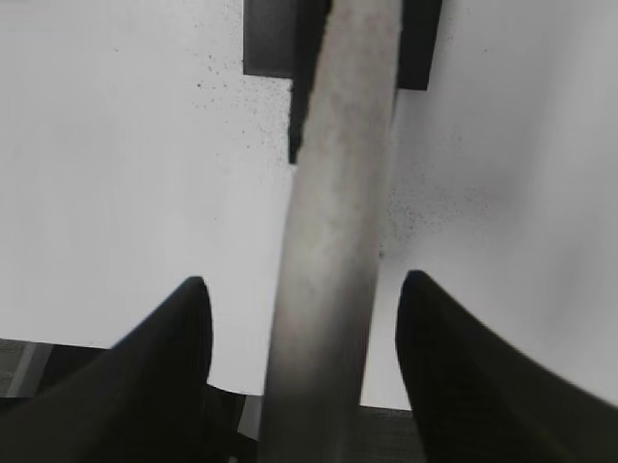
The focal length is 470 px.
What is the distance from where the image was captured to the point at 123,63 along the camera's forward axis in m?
0.205

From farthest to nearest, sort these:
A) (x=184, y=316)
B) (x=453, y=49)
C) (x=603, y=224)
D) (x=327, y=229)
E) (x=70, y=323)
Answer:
1. (x=70, y=323)
2. (x=603, y=224)
3. (x=453, y=49)
4. (x=184, y=316)
5. (x=327, y=229)

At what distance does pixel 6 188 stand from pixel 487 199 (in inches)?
9.08

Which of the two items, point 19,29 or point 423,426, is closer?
point 423,426

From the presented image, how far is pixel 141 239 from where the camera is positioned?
24.0 centimetres

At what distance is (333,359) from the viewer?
0.082 m

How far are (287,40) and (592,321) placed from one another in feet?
0.682

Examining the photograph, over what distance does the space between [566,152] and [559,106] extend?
0.071 feet

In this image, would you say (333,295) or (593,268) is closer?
(333,295)

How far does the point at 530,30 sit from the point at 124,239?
20.8cm

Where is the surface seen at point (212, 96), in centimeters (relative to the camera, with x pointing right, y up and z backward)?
(-4.3, 5.2, -20.9)

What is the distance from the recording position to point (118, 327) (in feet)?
0.865

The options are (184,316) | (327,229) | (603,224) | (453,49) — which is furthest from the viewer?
(603,224)

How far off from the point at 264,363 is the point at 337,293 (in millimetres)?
207

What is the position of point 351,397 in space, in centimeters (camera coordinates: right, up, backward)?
(0.8, -3.4, -8.9)

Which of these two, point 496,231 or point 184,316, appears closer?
point 184,316

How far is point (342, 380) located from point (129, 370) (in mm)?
37

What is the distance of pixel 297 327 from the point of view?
0.081 metres

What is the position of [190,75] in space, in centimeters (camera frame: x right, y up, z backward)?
(-5.2, 6.0, -20.6)

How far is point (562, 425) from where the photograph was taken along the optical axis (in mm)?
67

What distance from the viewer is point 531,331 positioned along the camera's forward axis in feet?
0.828

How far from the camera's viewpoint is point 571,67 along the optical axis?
0.197 meters

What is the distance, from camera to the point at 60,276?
25.2 cm
